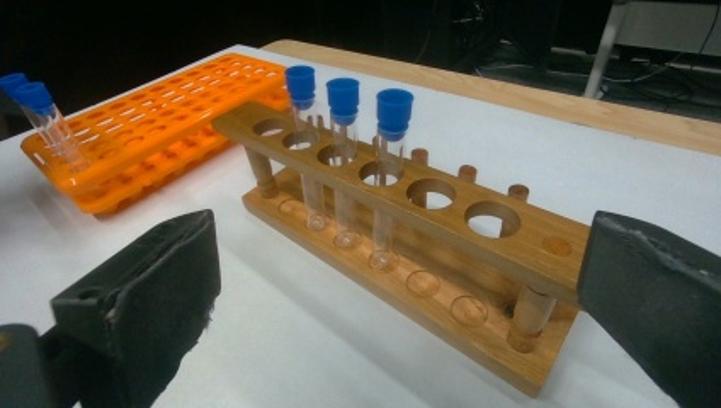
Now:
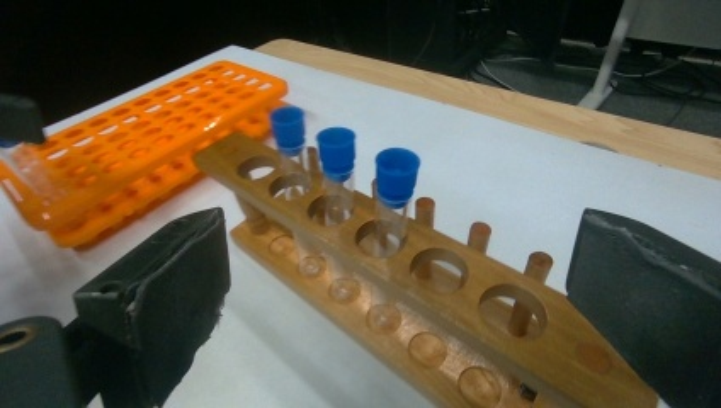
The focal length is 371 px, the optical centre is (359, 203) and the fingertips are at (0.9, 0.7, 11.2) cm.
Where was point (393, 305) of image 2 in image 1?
[392, 250]
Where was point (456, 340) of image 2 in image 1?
[448, 276]
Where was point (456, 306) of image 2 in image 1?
[444, 217]
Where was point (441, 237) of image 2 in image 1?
[433, 171]
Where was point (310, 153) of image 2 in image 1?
[318, 118]
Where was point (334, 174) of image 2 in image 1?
[341, 116]
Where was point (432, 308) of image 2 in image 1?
[424, 218]
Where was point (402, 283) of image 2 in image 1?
[398, 202]
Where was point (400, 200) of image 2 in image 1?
[397, 131]
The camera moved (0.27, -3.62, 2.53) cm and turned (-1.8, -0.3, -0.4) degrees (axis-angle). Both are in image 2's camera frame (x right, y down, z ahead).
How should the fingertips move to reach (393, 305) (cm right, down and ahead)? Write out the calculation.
In image 1: (392, 250)
Lens distortion: small
Without the rotation = (392, 250) rotated by (1.8, 0.3, 0.4) degrees = (394, 238)
Shift in y = 238 - 305 = -67 px
Pixels from centre = 238 - 203 = 35 px
Depth = (focal length * move down - pixels from centre * move ahead) / shift = (371 * (-3.62) - 35 * 2.53) / (-67) = (-1343.02 - 88.55) / (-67) = -1431.57 / (-67) = 21.4 cm
Right of the camera = (x - centre x) * depth / focal length = (393 - 359) * 21.4 / 371 = 2.0 cm
Down from the camera = (y - centre y) * depth / focal length = (305 - 203) * 21.4 / 371 = 5.9 cm
Offset = (right, down, depth) - fingertips = (2.0, 5.9, 21.4) - (0.9, 0.7, 11.2) = (1.1, 5.2, 10.2) cm
Between the fingers? no
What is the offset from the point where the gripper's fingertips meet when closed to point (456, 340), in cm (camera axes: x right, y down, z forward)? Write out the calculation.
In image 1: (448, 276)
Lens distortion: small
Without the rotation = (448, 276) rotated by (1.8, 0.3, 0.4) degrees = (449, 265)
Shift in y = 265 - 340 = -75 px
Pixels from centre = 265 - 203 = 62 px
Depth = (focal length * move down - pixels from centre * move ahead) / shift = (371 * (-3.62) - 62 * 2.53) / (-75) = (-1343.02 - 156.86) / (-75) = -1499.88 / (-75) = 20.0 cm
Right of the camera = (x - centre x) * depth / focal length = (456 - 359) * 20.0 / 371 = 5.2 cm
Down from the camera = (y - centre y) * depth / focal length = (340 - 203) * 20.0 / 371 = 7.4 cm
Offset = (right, down, depth) - fingertips = (5.2, 7.4, 20.0) - (0.9, 0.7, 11.2) = (4.3, 6.7, 8.8) cm
Between the fingers? no
